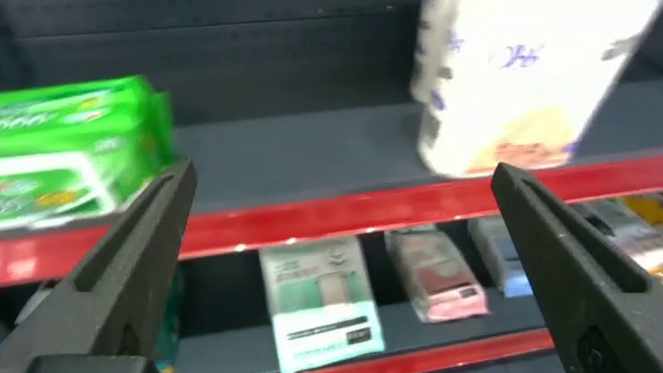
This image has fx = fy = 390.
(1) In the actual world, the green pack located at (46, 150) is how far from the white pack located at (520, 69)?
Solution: About 35.0 cm, straight-line.
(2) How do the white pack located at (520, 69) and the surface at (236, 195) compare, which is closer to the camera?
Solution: That would be the white pack located at (520, 69).
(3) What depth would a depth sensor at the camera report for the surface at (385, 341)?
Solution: It's roughly 65.8 cm from the lens.
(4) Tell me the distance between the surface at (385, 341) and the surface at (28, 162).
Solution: My estimate is 57.1 cm.
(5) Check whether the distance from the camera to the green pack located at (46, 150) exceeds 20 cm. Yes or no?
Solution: yes
